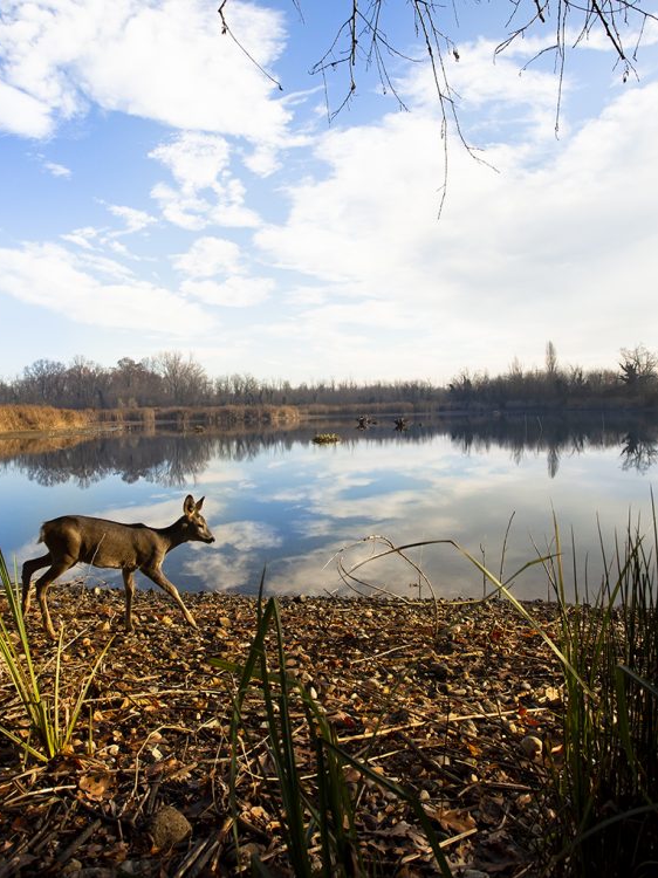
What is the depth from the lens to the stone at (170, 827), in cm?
212.7
